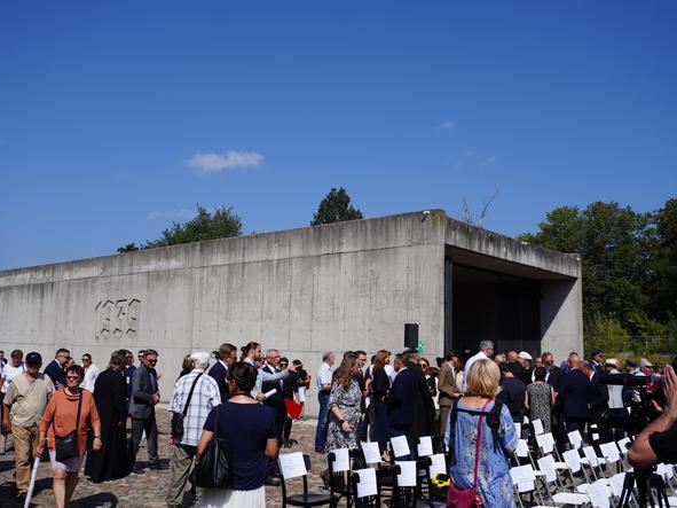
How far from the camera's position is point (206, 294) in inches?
775

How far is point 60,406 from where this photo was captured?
21.0ft

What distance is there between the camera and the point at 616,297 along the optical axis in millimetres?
55842

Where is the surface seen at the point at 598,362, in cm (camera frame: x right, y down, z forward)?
(560, 234, 1394)

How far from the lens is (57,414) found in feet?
20.9

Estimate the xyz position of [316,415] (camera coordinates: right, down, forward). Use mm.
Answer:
(-555, 4118, 16567)

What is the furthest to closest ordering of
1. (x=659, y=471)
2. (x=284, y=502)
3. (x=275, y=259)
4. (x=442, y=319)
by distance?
1. (x=275, y=259)
2. (x=442, y=319)
3. (x=659, y=471)
4. (x=284, y=502)

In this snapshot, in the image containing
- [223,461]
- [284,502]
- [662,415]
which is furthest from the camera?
[284,502]

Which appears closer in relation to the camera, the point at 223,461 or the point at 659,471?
the point at 223,461

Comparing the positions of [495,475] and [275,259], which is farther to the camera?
[275,259]

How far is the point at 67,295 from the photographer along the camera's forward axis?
2464 centimetres

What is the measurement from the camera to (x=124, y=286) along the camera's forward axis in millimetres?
22371

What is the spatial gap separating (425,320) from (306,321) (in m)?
3.70

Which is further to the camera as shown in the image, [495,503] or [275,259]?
[275,259]

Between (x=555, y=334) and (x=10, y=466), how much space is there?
17.6 m

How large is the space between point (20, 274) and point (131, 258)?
8021mm

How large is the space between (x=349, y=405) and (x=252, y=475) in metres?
3.63

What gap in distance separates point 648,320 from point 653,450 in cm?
5541

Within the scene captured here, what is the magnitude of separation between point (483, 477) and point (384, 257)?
11.3 metres

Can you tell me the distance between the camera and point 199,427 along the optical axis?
673cm

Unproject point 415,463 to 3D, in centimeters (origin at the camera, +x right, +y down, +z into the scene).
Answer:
(72, 197, 609)

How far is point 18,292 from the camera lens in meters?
27.3

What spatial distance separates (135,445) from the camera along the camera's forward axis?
30.7ft
